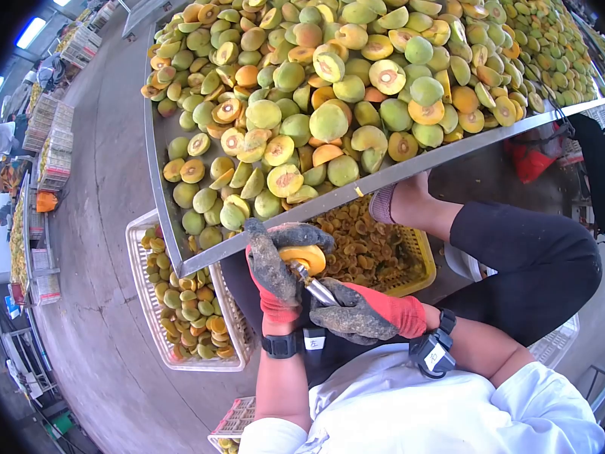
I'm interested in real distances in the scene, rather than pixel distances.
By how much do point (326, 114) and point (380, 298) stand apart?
26.5cm

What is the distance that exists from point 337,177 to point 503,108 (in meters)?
0.373

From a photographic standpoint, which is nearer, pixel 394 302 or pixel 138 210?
pixel 394 302

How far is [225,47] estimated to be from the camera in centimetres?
37.8

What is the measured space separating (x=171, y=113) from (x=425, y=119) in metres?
0.587

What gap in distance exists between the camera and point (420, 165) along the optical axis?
1.106 ft

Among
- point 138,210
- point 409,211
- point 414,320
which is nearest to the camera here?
point 414,320

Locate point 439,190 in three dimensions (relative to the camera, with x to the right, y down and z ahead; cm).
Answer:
(50.3, -14.1, 74.6)

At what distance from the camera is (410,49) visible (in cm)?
24.8

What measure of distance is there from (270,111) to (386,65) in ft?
0.651

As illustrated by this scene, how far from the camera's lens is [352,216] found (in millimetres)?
690

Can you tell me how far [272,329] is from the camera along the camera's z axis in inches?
11.52

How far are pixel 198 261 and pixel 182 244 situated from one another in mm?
73

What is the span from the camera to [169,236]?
0.410 m

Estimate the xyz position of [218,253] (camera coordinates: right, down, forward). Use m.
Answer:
(-0.148, 0.045, 0.390)

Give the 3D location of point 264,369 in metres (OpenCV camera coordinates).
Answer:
(-0.057, 0.203, 0.287)

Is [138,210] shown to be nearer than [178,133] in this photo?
No

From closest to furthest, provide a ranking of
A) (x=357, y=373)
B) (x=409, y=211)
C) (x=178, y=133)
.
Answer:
(x=357, y=373)
(x=409, y=211)
(x=178, y=133)

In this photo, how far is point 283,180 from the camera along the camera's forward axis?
35.8 centimetres

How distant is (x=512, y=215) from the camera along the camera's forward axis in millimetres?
243

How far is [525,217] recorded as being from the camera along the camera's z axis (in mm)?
223

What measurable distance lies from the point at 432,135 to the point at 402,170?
0.091 metres

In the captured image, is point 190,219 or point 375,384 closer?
point 375,384
